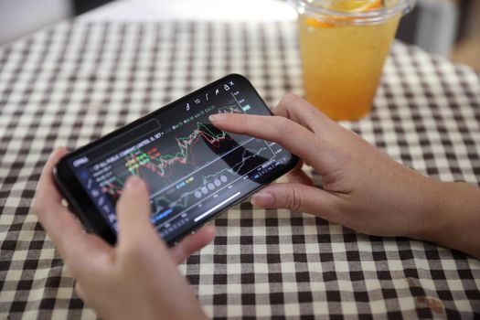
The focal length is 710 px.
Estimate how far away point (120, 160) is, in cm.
43.6
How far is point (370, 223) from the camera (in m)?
0.466
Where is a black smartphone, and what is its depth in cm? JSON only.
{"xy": [175, 164], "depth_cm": 45.0}
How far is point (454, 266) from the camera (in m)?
0.470
